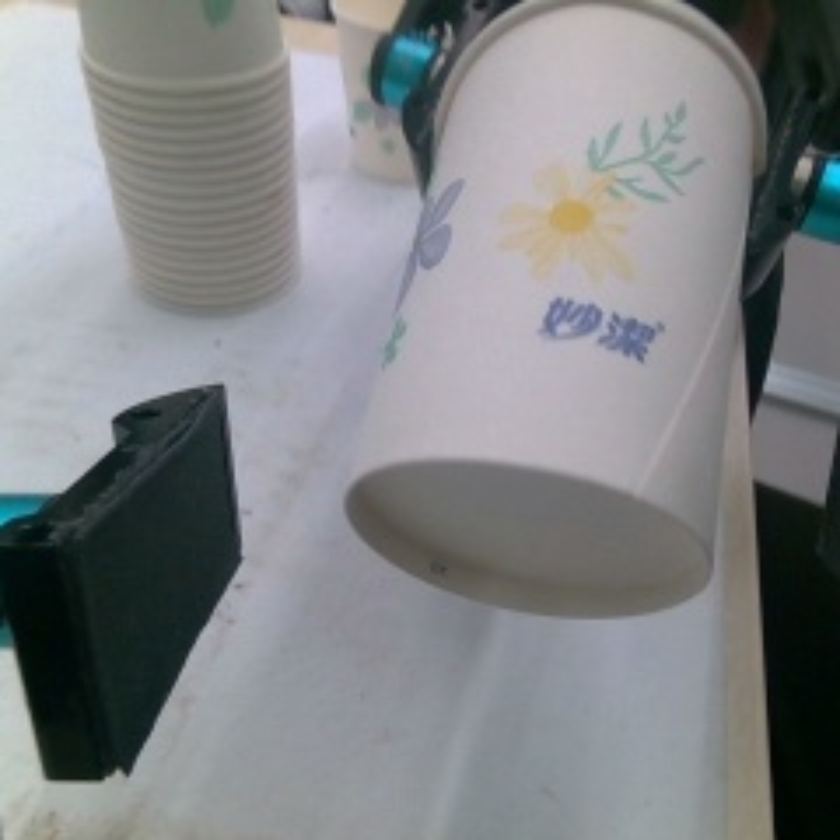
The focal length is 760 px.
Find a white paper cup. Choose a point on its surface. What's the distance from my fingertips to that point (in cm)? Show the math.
Where the fingertips would meet: pixel (526, 469), depth ≈ 11.4 cm
White paper cup: pixel (155, 40), depth ≈ 23.9 cm
Ahead = object depth - fingertip depth = 23.9 - 11.4 = 12.5 cm
Right of the fingertips ≈ -10.7 cm
Down from the fingertips ≈ -12.8 cm
Straight-line distance = √(ahead² + right² + down²) = √(12.5² + (-10.7)² + (-12.8)²) = 20.8 cm
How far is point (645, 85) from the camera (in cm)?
11.7
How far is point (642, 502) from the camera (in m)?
0.10
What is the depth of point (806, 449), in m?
1.08
